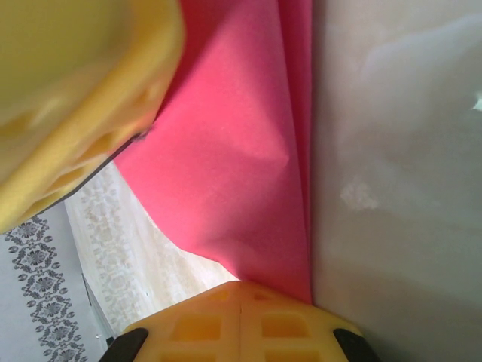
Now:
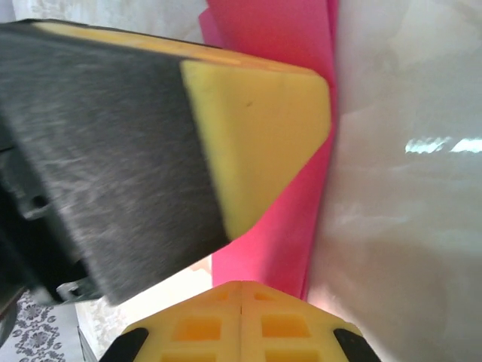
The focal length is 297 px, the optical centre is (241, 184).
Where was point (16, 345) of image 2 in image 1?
[24, 286]
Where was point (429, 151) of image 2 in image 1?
moved
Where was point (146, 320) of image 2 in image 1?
on the gripper
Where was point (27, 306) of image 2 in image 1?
[31, 250]
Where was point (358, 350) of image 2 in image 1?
on the gripper
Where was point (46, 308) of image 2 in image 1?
[50, 253]
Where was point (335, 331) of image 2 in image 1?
on the gripper
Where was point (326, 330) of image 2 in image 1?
on the gripper
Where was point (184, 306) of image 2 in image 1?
on the gripper
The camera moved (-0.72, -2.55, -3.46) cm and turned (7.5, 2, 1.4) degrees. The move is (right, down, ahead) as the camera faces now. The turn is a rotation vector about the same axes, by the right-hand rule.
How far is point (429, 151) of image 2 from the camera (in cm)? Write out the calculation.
Same point in image 1: it moved, so can't triangulate
Depth ≈ 6.5 cm
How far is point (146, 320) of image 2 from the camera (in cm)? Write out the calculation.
Same point in image 1: it moves with the camera, so can't triangulate
Depth ≈ 6.7 cm
